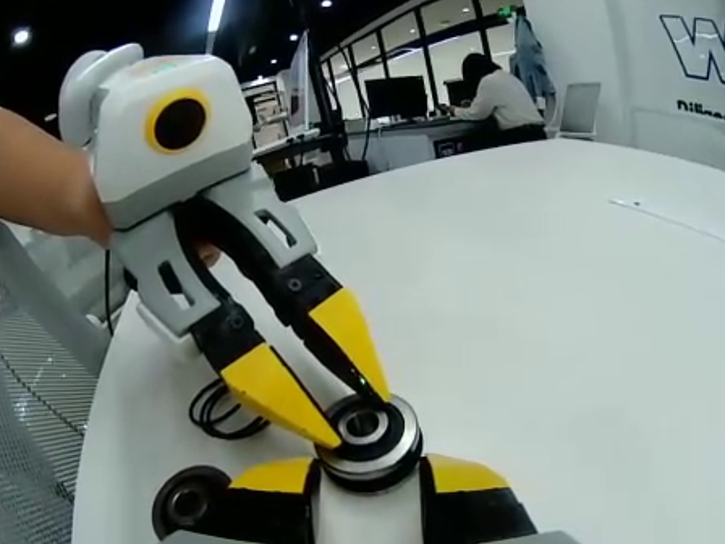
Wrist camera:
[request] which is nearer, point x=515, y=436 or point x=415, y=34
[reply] point x=515, y=436
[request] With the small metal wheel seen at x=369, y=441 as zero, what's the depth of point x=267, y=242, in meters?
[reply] approximately 0.029 m
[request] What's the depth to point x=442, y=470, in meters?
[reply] approximately 0.089 m
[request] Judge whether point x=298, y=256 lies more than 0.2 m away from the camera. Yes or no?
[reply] no
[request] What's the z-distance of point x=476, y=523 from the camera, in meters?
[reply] approximately 0.061 m
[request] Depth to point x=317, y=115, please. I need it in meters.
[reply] approximately 0.778 m
